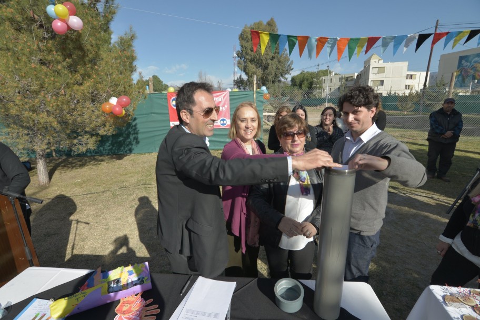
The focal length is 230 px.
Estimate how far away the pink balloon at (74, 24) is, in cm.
483.2
